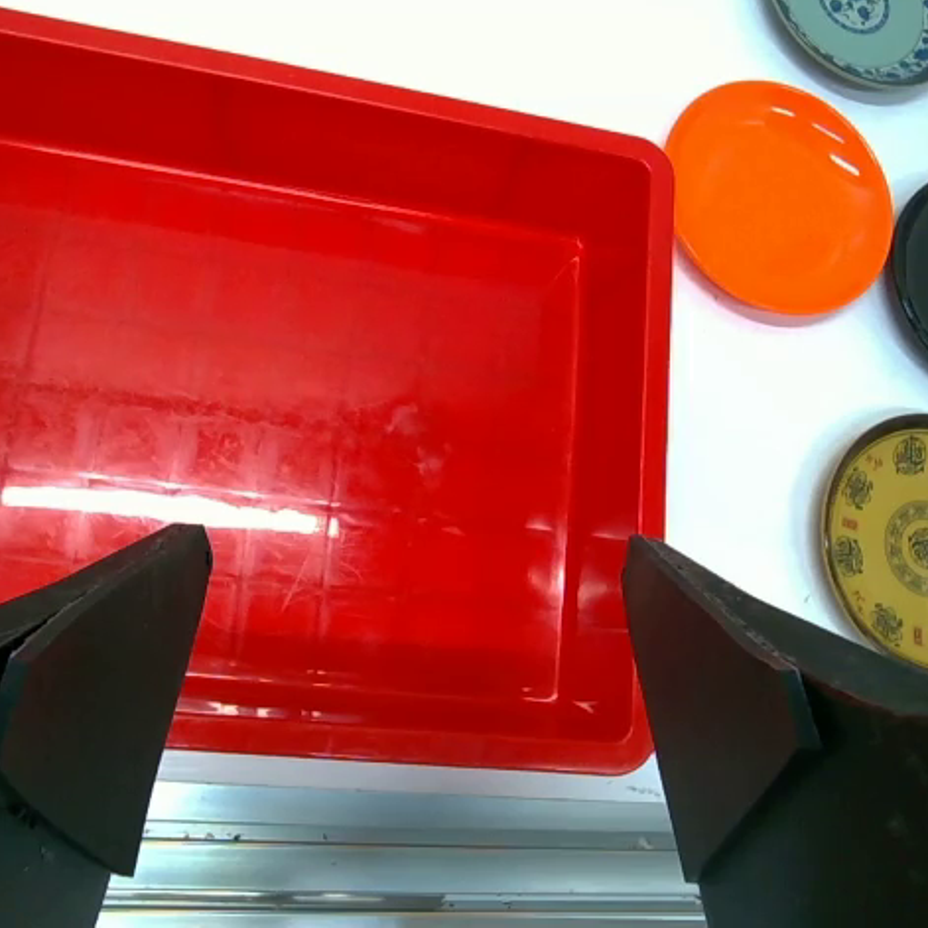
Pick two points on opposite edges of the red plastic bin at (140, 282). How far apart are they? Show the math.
Actual span ≈ 28.9 cm
Edge pixels: (208, 748), (248, 60)
Span in the image = √((248 − 208)² + (748 − 60)²) = 689 px
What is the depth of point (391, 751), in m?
0.293
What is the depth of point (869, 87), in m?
0.501
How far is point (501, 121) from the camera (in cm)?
35.8
